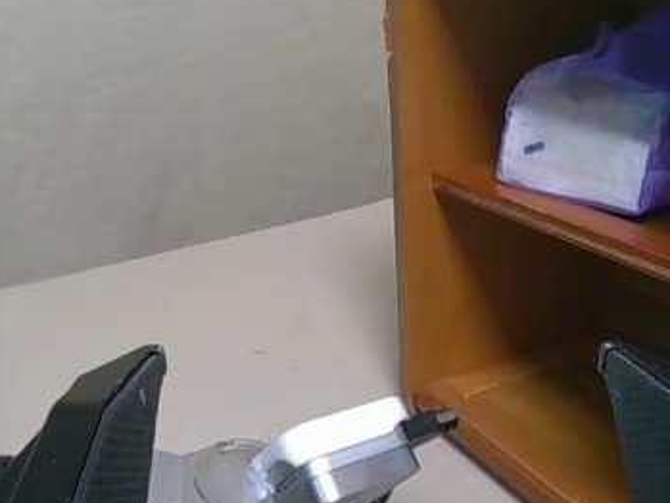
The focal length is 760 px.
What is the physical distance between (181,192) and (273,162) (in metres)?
0.133

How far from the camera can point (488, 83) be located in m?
0.398

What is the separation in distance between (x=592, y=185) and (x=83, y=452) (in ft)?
0.968

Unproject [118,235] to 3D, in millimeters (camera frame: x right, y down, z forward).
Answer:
(-281, -21, 979)

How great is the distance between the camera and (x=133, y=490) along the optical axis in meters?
0.090

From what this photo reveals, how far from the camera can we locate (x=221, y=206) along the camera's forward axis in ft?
3.371

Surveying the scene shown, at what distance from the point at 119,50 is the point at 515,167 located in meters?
0.662

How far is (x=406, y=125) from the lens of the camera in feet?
1.258

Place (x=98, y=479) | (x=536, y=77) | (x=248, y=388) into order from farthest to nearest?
(x=248, y=388)
(x=536, y=77)
(x=98, y=479)

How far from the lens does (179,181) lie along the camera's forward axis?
3.241 feet

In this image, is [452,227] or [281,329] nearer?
[452,227]

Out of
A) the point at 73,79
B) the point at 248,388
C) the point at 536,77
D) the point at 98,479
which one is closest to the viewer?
the point at 98,479

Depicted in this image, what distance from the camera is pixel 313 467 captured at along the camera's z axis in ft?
0.726

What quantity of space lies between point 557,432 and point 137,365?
0.354 metres

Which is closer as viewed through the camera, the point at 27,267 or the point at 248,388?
the point at 248,388

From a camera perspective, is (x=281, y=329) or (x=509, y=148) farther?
(x=281, y=329)

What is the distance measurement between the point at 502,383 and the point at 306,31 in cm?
66.3

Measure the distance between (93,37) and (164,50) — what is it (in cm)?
8.3

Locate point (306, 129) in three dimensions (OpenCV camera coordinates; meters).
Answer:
(-0.039, -0.164, 1.041)

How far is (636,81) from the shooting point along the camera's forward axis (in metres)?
0.320

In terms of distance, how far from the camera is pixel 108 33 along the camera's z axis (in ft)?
2.922

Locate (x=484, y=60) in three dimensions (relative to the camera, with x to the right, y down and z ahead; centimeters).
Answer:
(7.6, -9.6, 39.3)

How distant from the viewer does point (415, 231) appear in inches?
15.92
